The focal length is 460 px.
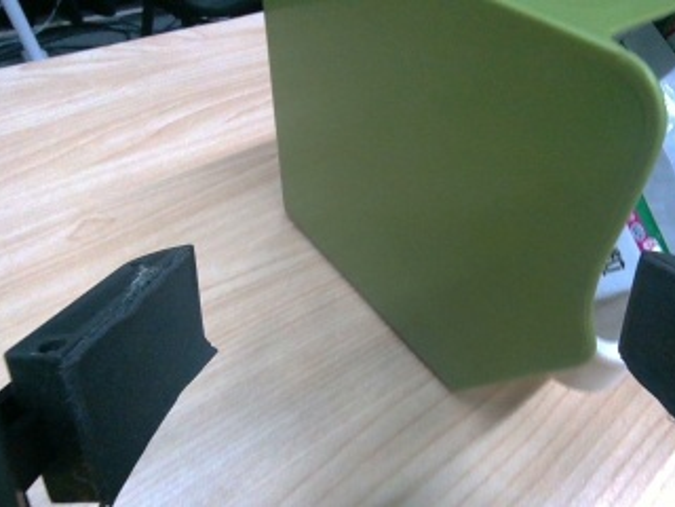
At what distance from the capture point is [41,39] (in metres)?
1.68

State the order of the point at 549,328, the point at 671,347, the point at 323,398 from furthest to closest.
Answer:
the point at 323,398, the point at 549,328, the point at 671,347

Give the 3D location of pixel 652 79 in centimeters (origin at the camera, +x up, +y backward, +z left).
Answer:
(2.7, -6.8, -5.0)

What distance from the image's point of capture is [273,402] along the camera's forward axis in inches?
6.54

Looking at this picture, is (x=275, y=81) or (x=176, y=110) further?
(x=176, y=110)

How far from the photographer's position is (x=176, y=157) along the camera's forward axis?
26.2 cm

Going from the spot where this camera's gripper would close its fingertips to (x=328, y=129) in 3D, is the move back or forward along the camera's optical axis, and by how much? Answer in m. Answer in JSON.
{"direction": "forward", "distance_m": 0.046}

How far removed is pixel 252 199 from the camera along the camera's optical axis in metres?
0.24

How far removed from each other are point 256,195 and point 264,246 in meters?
0.04

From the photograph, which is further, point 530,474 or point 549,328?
point 530,474

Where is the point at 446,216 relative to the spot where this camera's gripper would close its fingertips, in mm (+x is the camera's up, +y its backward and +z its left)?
(18, -12, -13)

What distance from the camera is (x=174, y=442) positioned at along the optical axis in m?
0.16

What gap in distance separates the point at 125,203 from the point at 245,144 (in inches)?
2.91

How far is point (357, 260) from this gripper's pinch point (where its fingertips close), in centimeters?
7.2

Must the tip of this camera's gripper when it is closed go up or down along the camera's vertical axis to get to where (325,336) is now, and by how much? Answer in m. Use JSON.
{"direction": "down", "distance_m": 0.026}

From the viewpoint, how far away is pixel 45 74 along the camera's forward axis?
0.32 metres

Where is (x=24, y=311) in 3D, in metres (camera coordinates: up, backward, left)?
(-0.023, -0.193, 0.126)

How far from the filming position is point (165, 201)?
237 mm

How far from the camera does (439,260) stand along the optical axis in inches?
5.36

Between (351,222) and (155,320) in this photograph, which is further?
(351,222)

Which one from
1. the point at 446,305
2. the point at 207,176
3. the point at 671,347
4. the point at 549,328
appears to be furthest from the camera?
the point at 207,176

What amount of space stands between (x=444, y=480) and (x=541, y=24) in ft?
0.44

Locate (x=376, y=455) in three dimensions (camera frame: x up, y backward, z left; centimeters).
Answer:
(-6.8, -15.3, -1.3)

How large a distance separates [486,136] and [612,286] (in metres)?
0.06

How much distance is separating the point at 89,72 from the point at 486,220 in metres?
0.32

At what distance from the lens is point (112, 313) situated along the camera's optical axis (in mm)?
65

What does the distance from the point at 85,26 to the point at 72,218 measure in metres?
1.92
